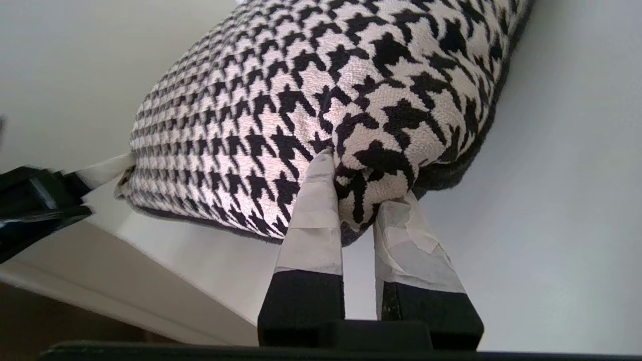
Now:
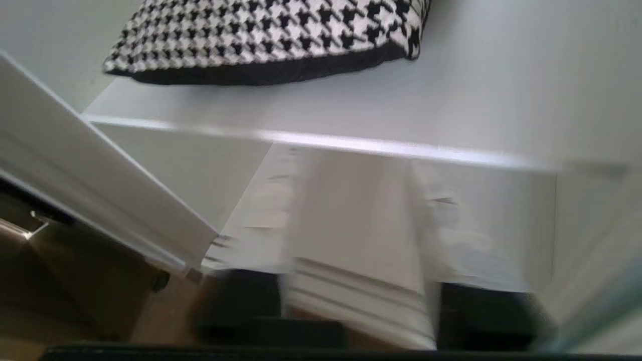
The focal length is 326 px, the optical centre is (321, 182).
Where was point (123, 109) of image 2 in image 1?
[138, 231]
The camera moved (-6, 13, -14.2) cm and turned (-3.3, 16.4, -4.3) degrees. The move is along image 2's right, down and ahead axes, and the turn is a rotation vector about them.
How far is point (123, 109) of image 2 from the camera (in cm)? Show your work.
In image 1: (138, 231)
Lens distortion: small
Corrected for the turn = (138, 231) rotated by (3.3, -16.4, 4.3) degrees = (-15, 200)
Disparity in x = -15 - 123 = -138 px
Pixels from centre = -15 - 321 = -336 px
Depth = (focal length * move right - pixels from centre * move ahead) / disparity = (326 * (-6) - (-336) * (-14.2)) / (-138) = (-1956 - 4771.2) / (-138) = -6727.2 / (-138) = 48.7 cm
